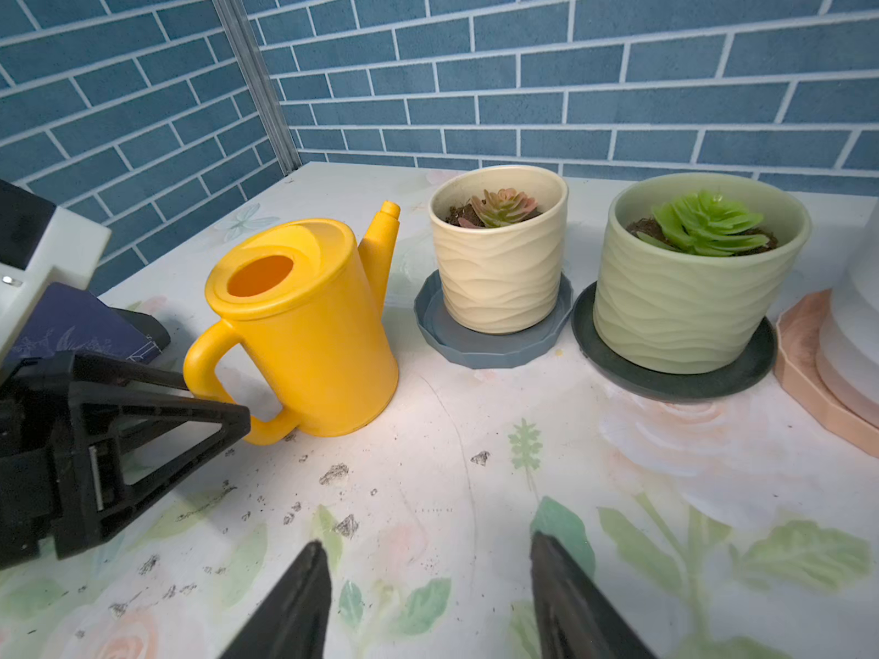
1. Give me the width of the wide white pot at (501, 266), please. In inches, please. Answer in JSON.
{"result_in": 3.8}
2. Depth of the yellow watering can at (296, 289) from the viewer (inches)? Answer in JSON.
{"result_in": 7.9}
